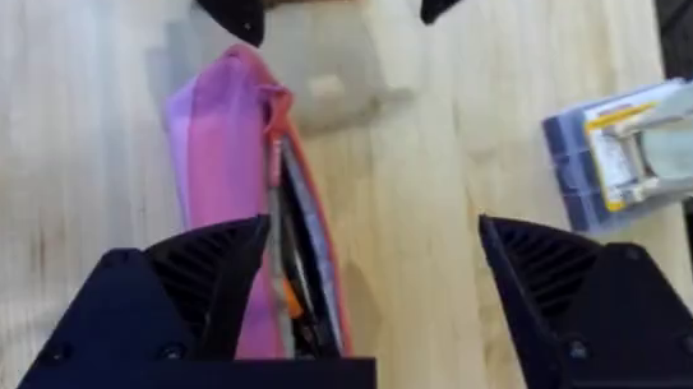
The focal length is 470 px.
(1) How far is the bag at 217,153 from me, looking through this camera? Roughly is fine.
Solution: about 30 centimeters
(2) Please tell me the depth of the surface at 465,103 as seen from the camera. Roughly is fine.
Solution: about 45 centimeters
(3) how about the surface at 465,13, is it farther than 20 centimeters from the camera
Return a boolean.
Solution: true
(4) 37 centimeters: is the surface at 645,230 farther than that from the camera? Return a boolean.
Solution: true
